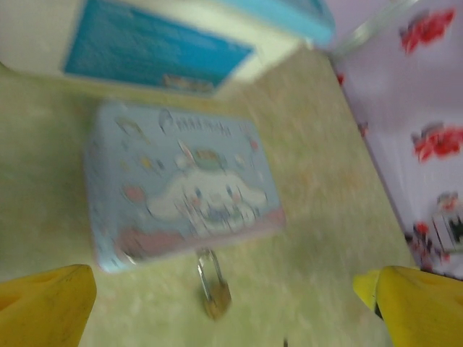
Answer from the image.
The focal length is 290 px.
Expressed in the hand's own frame, the displacement to the padlock at (x=217, y=293) is 1 inch left, 7 inches down and 5 inches forward.
